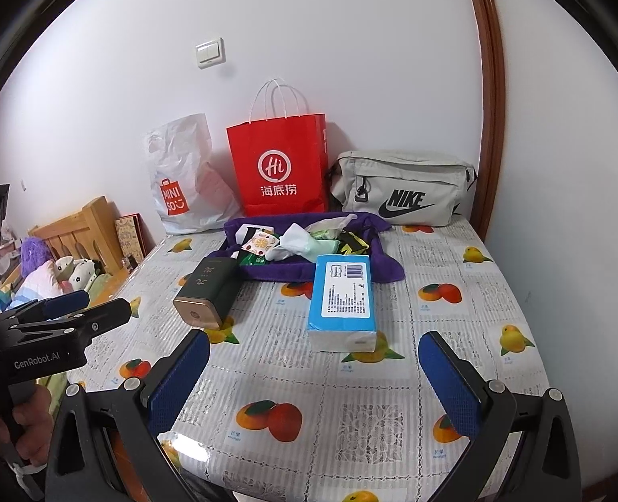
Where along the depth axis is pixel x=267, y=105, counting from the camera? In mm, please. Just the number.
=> 608
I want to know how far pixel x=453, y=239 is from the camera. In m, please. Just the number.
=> 0.533
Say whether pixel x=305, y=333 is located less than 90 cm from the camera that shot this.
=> Yep.
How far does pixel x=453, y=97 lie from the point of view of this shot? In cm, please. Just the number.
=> 51.4
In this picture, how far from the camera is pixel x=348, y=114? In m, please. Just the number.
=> 0.601
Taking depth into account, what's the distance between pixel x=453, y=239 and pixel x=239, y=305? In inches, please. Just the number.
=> 20.0
